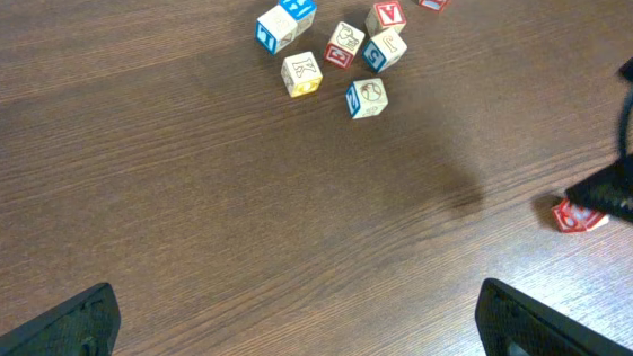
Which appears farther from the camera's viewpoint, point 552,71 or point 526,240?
point 552,71

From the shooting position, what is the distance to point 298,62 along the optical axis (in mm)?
359

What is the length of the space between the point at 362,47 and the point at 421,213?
0.196 m

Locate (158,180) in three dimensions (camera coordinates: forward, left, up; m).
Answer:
(0.333, 0.147, -0.003)

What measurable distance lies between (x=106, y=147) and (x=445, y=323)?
361mm

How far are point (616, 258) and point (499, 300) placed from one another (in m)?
0.441

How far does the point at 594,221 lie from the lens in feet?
1.260

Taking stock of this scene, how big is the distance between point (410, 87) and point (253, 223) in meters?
0.232

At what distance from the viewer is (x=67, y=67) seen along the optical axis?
1.118 ft

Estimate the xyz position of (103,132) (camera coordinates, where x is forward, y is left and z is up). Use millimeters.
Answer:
(333, 201, 43)

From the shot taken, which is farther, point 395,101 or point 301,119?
point 395,101

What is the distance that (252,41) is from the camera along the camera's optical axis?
38.9cm

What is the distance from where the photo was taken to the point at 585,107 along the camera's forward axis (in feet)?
1.515

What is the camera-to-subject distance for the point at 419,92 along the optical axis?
1.367ft

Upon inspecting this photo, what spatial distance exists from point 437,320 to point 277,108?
26.1 centimetres

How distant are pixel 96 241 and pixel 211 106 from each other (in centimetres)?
16.2

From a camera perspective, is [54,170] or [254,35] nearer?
[54,170]

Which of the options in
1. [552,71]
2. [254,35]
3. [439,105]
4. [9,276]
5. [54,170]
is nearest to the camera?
[9,276]

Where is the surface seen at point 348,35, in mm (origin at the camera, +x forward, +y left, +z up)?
(379, -32, 148)

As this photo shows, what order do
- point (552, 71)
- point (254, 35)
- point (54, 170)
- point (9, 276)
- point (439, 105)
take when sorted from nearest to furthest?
point (9, 276) → point (54, 170) → point (254, 35) → point (439, 105) → point (552, 71)

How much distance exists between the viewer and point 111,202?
32.0 cm

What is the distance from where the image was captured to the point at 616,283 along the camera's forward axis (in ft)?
1.343

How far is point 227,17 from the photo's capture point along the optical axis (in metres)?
0.390
